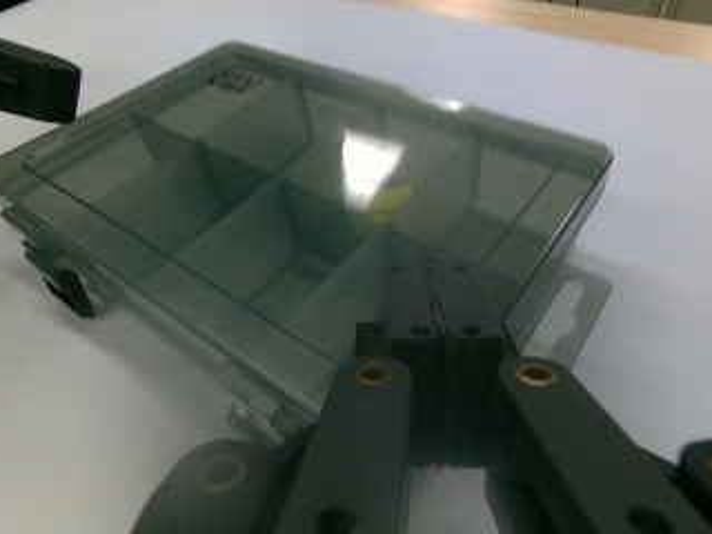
Q1. depth of the point at (372, 348)
A1. Approx. 0.085 m.

Q2. The point at (455, 428) is how far from the camera?
A2. Approx. 0.079 m.

Q3. Report the depth value at the point at (488, 394).
A3. Approx. 0.075 m.

Q4. what depth is the point at (448, 27) at
A4. Approx. 0.340 m.

Q5. Estimate how far from the lens the point at (208, 305) is.
A5. Approx. 0.138 m.

Q6. Estimate, in the real 3D scene, the distance from the point at (10, 443) to the point at (208, 305).
A6. Approx. 0.092 m.

Q7. What's the distance from my viewpoint to the point at (236, 45)?
A7. Approx. 0.246 m.

Q8. is the point at (10, 443) further away than 0.31 m from cam
Answer yes or no.
A8. No.

